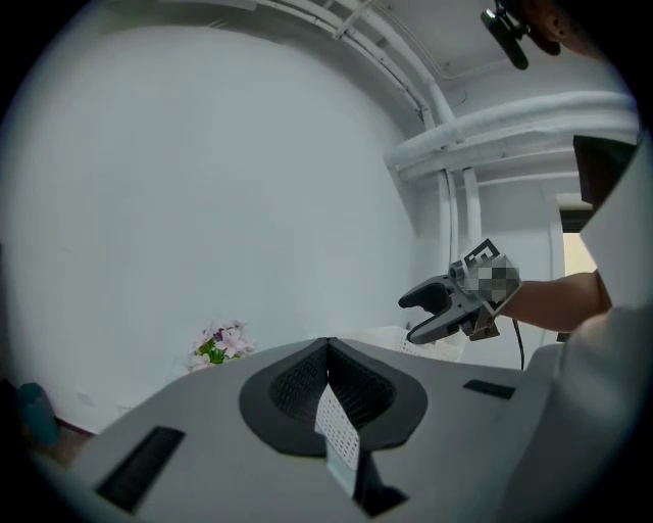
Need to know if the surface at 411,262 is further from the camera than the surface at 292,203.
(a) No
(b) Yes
b
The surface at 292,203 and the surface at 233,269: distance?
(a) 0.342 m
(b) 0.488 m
a
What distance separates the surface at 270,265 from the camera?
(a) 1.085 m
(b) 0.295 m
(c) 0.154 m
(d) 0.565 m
d
